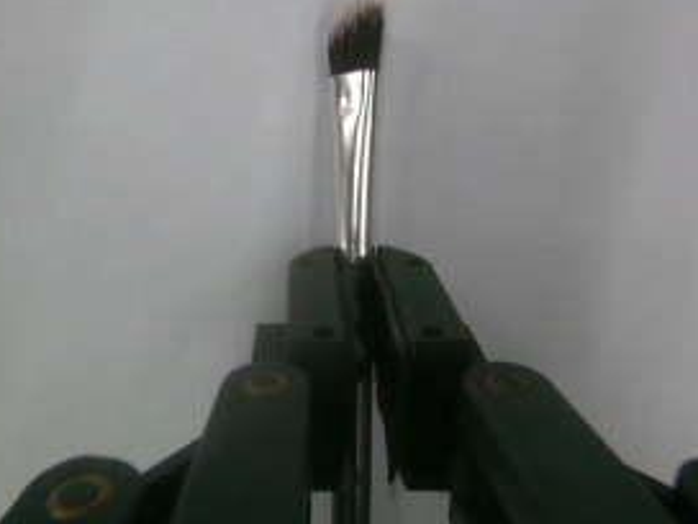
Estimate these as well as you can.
For the spot at pixel <337, 376> versus the spot at pixel <558, 52>, the deeper object is the spot at pixel <558, 52>.
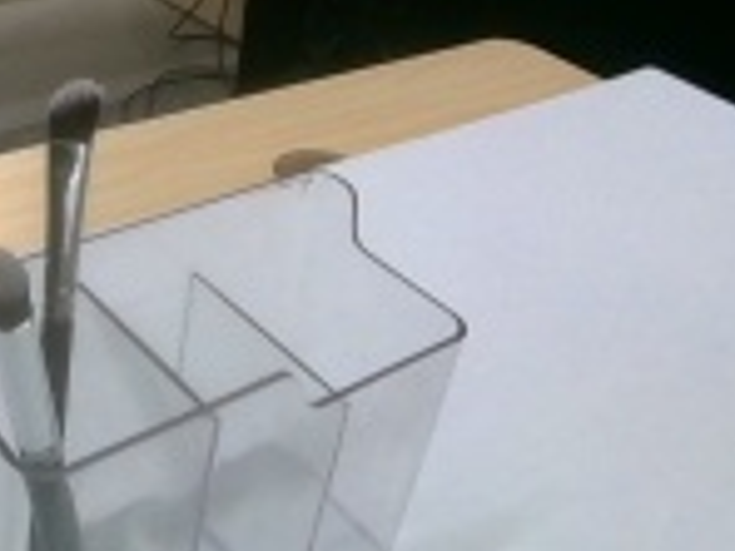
For the spot at pixel <667, 270> versus the spot at pixel <206, 394>, the deeper object is the spot at pixel <667, 270>.
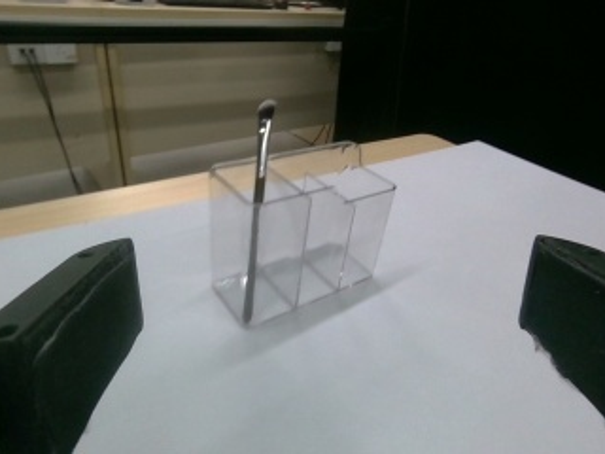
For the spot at pixel <590, 333> versus the spot at pixel <596, 129>, the deeper object is the spot at pixel <596, 129>.
